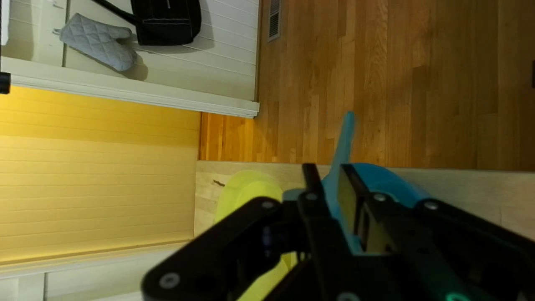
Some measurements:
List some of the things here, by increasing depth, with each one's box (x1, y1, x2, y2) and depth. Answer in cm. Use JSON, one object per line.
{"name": "gray oven mitt", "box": [60, 13, 137, 71], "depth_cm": 153.5}
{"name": "black bag", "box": [93, 0, 201, 46], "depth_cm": 168.8}

